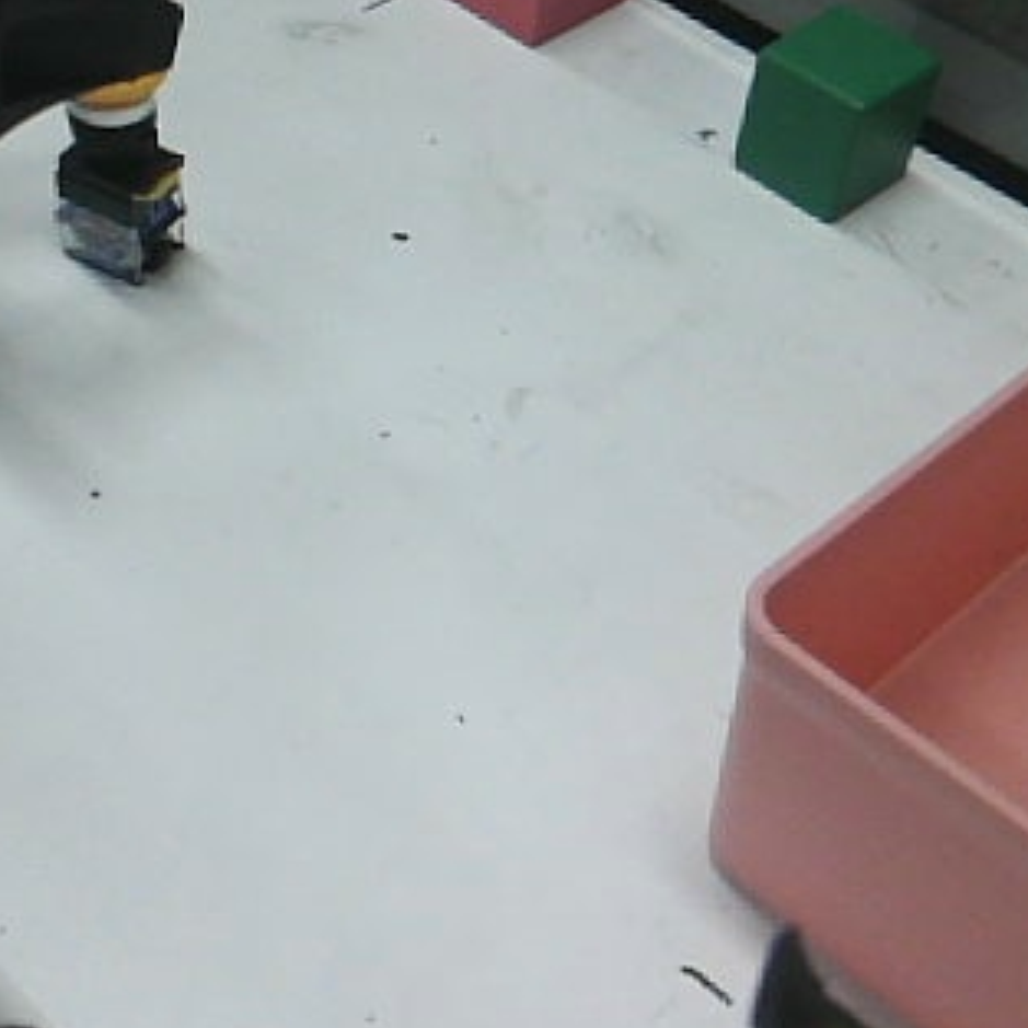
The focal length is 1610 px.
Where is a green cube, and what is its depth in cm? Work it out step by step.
Location: (839, 96)
Endpoints: (755, 74), (908, 150)
Size in pixels = √((908 − 755)² + (150 − 74)²) = 171 px
Real size ≈ 6.4 cm
Depth = focal length × real size / size in pixels = 1610 × 6.4 / 171 = 60.3 cm
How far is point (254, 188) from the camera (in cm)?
60.1
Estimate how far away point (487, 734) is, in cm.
45.9
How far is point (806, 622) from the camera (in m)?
0.391
